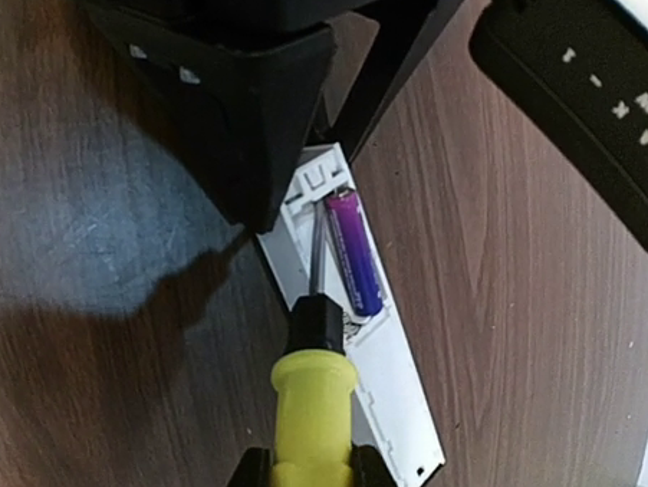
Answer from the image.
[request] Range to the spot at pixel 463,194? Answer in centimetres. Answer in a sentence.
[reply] The estimated depth of the spot at pixel 463,194 from the camera is 21.9 centimetres.
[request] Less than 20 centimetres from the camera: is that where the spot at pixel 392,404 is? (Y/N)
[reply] Y.
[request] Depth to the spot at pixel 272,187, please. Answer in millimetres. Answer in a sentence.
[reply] In this image, the depth of the spot at pixel 272,187 is roughly 115 millimetres.
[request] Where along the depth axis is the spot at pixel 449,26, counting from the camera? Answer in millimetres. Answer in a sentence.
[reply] The z-distance from the camera to the spot at pixel 449,26 is 204 millimetres.
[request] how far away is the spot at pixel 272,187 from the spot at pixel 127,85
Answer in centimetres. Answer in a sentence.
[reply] The real-world distance between the spot at pixel 127,85 and the spot at pixel 272,187 is approximately 5.5 centimetres.
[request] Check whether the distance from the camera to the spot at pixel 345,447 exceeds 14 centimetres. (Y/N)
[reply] N.
